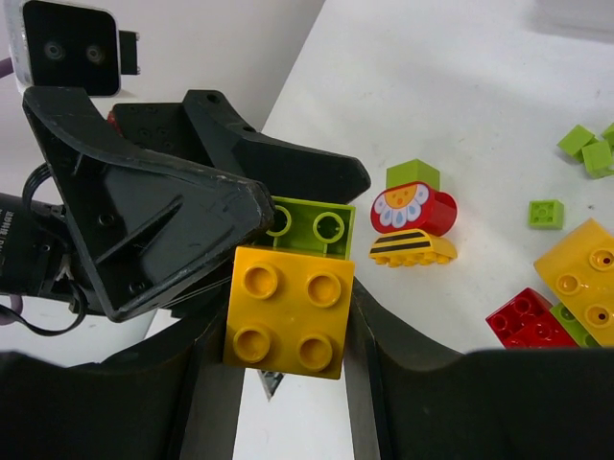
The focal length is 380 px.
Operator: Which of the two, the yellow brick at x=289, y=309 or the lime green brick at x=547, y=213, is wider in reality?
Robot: yellow brick
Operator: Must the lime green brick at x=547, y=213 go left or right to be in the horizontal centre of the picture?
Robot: left
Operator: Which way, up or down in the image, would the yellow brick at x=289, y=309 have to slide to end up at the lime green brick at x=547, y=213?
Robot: up
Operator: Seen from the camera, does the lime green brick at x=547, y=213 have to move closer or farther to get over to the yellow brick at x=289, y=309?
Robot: closer
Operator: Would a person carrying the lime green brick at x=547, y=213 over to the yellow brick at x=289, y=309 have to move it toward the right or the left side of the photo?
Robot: left
